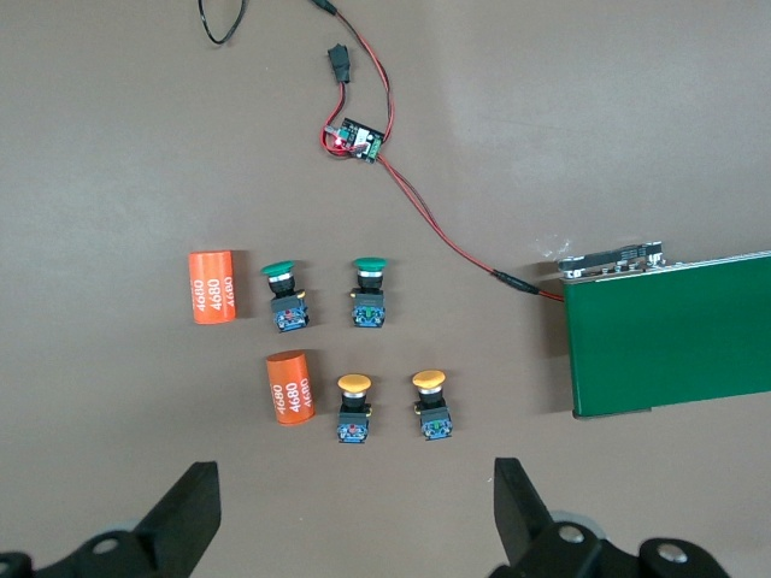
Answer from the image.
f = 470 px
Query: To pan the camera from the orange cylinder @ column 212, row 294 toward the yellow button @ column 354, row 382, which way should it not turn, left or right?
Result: Left
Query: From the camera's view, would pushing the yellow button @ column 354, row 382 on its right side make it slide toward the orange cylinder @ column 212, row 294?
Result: Yes
